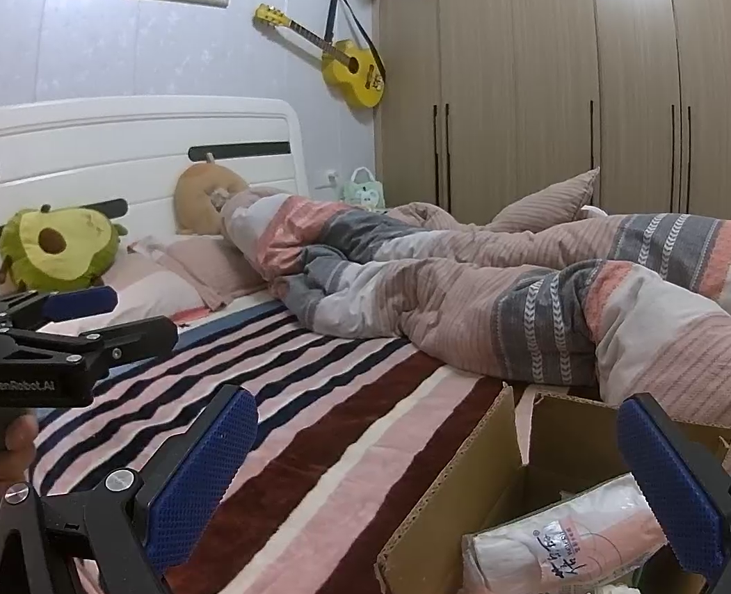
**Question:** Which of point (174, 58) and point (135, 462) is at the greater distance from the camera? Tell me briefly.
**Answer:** Point (174, 58) lies farther out.

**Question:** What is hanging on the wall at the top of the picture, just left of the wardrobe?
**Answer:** A small yellow guitar or ukulele

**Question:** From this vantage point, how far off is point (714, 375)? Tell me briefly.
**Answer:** Somewhere near 0.294 m.

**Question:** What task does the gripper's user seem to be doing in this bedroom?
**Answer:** Tidying the bedroom, perhaps packing or unpacking a box

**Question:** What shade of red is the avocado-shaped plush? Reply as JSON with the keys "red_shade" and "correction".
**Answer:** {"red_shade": null, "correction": "The avocado-shaped plush is green, not red."}

